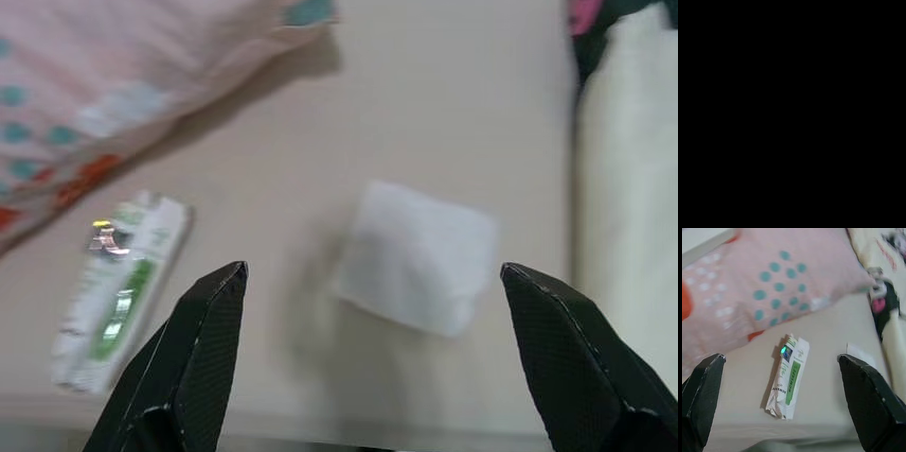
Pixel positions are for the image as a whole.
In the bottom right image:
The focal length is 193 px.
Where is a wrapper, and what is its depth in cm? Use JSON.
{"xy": [787, 377], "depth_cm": 33.5}
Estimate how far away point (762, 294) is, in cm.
26.4
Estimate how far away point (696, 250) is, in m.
0.211
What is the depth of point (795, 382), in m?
0.346
